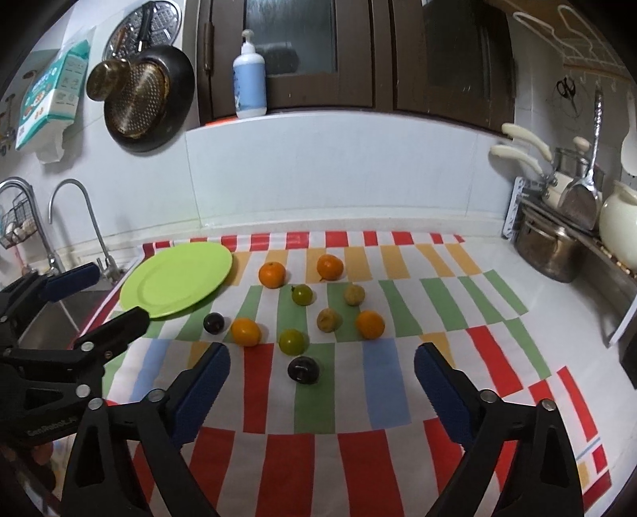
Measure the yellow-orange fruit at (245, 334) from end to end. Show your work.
Physical size: about 3.3 cm
Edges: (245, 317), (245, 346)
Size in pixels = 346 - 317 = 29 px
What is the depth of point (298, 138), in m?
0.387
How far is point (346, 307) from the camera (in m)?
0.323
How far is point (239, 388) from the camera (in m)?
0.221
